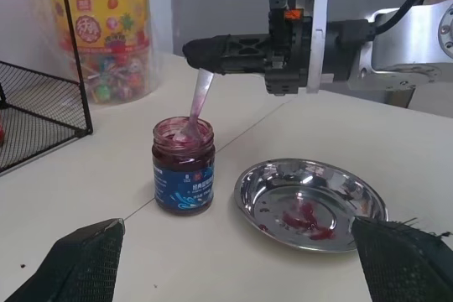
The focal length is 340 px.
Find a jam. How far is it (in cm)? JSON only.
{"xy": [184, 159], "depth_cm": 28.8}
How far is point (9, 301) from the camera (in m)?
0.063
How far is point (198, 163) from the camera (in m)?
0.295
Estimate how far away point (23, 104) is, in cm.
53.2
